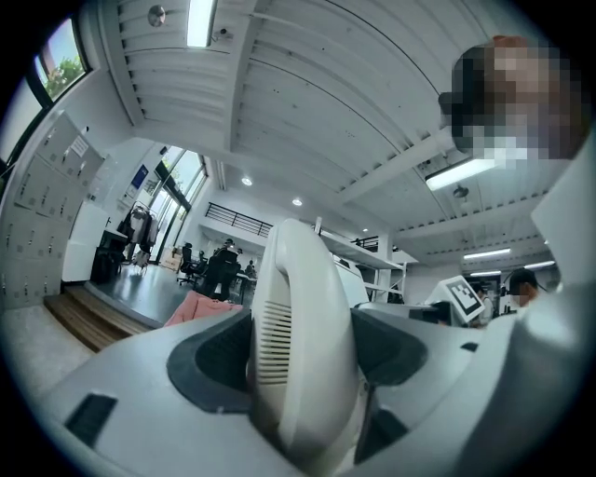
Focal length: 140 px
[request] At what distance from the camera does the point at (331, 133) appear (meters)? Round it.
[reply] About 1.4 metres.
[request] Distance of the point at (354, 251) from the lens (meters)? Round it.
[reply] About 1.8 metres.
[request] Please tell me the depth of the point at (208, 295) as seen from the camera. (in meters) Round it.
[reply] About 1.7 metres.
[request] What's the range from the camera to the point at (292, 159) (meters)? Round it.
[reply] About 1.9 metres.
[request] In this picture, how far from the camera is the point at (407, 278) (meters)? Round it.
[reply] About 4.6 metres.
[request] please estimate depth for the point at (234, 147)
(in meters) Round it.
[reply] About 1.7 metres.
[request] What's the distance between the point at (331, 133) and the point at (208, 295) (meters)? Round it.
[reply] About 2.7 metres.
